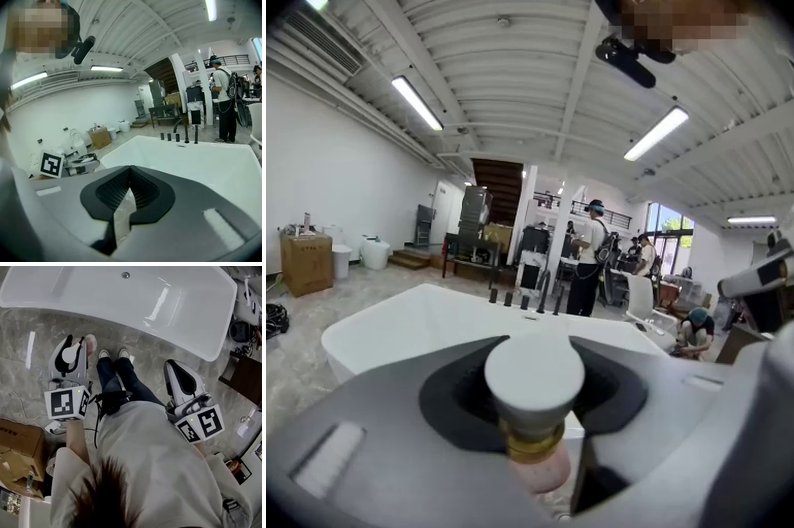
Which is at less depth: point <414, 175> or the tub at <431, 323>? That's the tub at <431, 323>.
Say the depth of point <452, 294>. Close to 2.9 feet.
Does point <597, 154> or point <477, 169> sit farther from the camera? Point <477, 169>, it's more distant.
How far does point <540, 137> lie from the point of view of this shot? That's 7.5 feet.
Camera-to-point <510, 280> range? Depth: 10.1 feet.
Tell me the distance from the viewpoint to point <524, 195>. Looks like 10.4 feet.
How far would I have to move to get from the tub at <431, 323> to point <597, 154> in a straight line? That's roughly 11.2 feet.
